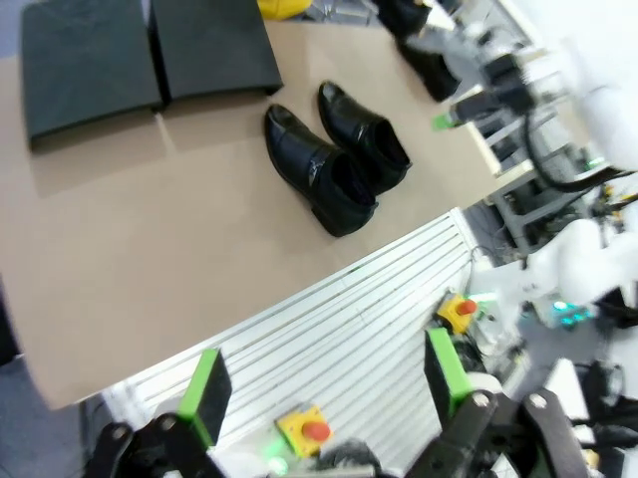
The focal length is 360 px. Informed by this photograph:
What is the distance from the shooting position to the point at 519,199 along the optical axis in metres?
2.514

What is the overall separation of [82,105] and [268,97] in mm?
361

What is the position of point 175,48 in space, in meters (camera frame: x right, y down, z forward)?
(-0.234, -0.318, 0.494)

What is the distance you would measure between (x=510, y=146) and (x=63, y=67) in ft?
9.304

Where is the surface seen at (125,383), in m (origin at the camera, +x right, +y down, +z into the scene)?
(-0.323, 0.229, 0.507)

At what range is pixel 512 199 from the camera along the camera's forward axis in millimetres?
2562

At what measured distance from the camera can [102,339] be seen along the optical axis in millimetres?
400

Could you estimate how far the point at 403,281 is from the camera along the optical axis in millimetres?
872

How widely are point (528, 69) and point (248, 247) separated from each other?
497mm

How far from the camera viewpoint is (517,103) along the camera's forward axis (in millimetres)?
444

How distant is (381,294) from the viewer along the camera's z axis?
825mm

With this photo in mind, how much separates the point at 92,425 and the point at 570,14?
4.640 metres

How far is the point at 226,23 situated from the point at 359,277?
595 millimetres

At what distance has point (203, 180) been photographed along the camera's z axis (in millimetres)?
544

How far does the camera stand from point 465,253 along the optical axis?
1.032m

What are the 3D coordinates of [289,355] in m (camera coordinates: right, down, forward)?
(-0.060, 0.211, 0.672)

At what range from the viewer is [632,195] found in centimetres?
217.8

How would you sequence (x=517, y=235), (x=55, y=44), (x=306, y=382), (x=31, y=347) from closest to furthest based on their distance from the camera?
1. (x=31, y=347)
2. (x=55, y=44)
3. (x=306, y=382)
4. (x=517, y=235)

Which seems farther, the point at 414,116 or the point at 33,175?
the point at 414,116

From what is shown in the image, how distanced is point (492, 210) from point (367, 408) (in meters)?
2.373

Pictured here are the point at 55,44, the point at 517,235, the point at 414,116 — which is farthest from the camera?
the point at 517,235

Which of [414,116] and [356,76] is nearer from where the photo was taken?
[356,76]

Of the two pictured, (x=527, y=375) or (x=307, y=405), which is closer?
(x=307, y=405)
